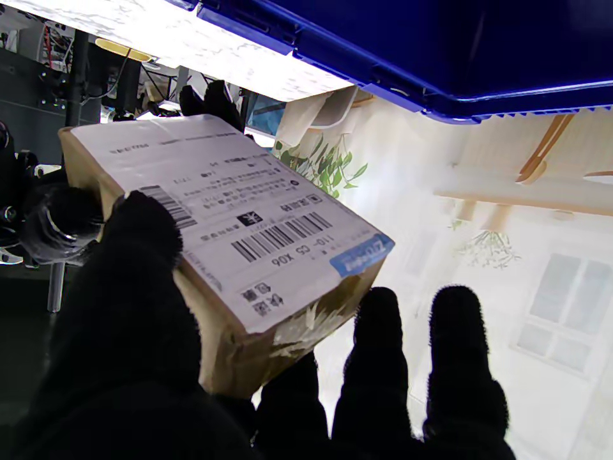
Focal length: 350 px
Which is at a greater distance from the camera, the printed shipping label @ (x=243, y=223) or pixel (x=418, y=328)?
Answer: pixel (x=418, y=328)
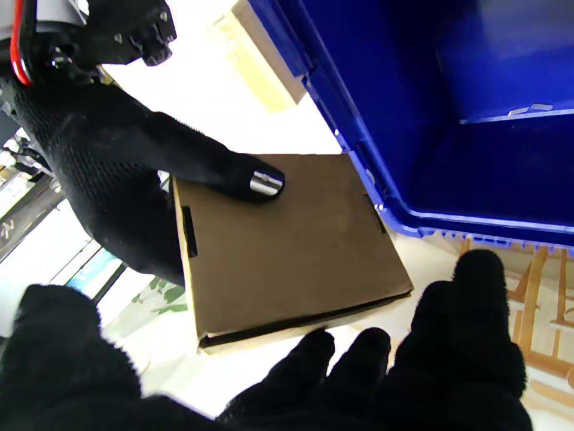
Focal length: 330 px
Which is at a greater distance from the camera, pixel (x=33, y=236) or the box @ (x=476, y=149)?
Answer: pixel (x=33, y=236)
